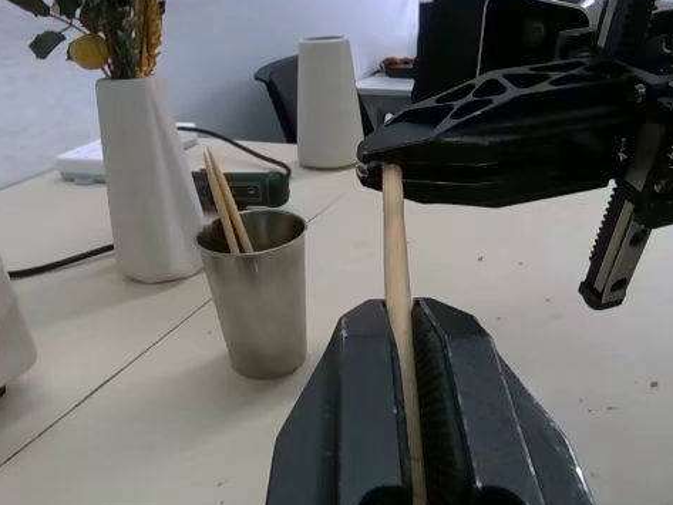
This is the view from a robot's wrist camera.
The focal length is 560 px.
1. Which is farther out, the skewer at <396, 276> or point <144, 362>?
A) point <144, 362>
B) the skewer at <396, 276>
A
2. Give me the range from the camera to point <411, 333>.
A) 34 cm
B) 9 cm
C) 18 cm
B
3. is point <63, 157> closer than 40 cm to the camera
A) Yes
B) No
B
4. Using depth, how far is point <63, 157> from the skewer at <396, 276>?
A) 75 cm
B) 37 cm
A
